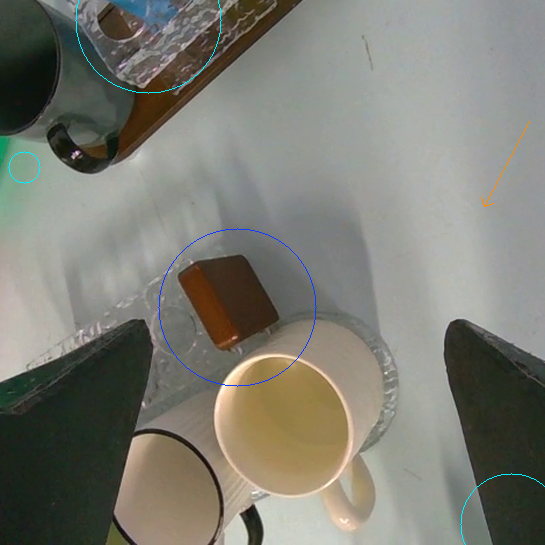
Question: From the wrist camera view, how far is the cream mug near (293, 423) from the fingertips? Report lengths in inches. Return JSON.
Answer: {"estimate_in": 10.1}

